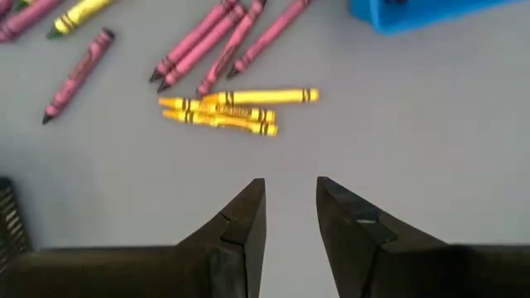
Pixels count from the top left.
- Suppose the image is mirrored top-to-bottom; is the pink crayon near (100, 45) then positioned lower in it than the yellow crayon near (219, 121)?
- yes
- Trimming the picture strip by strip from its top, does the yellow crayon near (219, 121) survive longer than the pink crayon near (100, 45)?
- yes
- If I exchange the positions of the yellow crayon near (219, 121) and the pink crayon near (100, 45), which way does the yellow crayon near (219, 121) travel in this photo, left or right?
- left
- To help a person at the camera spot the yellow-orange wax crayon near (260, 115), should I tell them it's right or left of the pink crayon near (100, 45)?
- right
